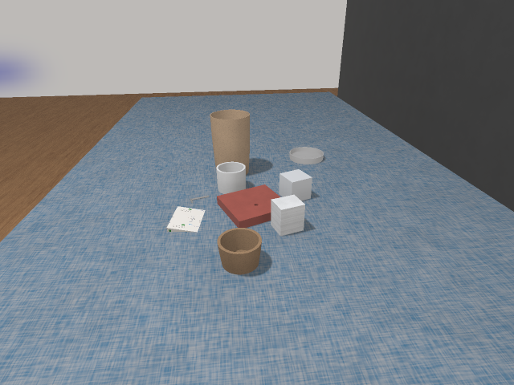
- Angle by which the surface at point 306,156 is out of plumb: 84 deg
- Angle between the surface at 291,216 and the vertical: 0 deg
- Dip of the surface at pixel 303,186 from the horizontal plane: 90 deg
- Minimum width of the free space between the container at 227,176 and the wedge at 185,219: 7 cm
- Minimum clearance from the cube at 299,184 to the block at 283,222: 6 cm
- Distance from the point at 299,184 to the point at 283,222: 12 cm
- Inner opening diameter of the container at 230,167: 5 cm
